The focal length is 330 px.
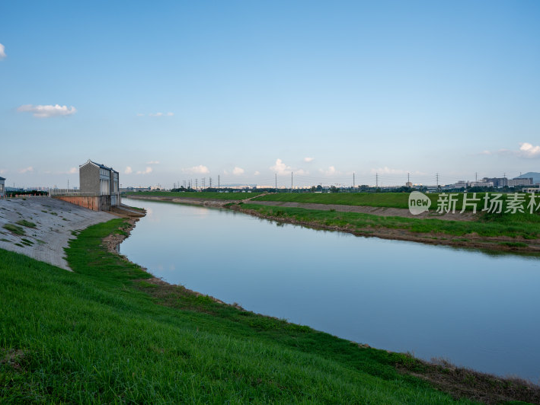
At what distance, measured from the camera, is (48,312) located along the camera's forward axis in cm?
531

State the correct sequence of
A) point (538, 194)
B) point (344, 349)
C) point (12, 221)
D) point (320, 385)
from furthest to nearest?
point (538, 194)
point (12, 221)
point (344, 349)
point (320, 385)

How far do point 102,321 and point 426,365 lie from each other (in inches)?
275

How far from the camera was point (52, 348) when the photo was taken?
4.04 meters

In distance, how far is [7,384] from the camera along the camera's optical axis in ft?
10.7

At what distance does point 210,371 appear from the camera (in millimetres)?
4295

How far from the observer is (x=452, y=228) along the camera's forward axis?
105ft

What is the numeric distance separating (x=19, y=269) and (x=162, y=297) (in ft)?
15.9

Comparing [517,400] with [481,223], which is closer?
[517,400]

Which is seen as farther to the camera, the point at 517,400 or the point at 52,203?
the point at 52,203

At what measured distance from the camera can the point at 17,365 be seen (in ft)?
11.9

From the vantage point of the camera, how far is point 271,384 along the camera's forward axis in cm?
420

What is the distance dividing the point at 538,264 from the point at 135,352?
25.6m

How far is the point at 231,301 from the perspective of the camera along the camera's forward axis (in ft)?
45.2

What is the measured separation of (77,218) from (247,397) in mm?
40326

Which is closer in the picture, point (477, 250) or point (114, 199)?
point (477, 250)

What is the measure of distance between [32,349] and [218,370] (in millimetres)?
2190

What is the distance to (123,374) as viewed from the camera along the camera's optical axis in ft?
12.3

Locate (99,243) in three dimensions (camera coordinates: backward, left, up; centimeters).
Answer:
(-2426, 1232, -301)

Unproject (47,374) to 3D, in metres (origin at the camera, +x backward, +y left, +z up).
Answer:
(-3.53, 2.33, -1.81)

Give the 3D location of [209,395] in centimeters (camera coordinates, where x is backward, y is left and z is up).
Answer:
(-353, 63, -204)

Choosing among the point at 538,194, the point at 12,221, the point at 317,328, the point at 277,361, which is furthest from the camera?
the point at 538,194

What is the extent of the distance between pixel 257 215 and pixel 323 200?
1623 cm
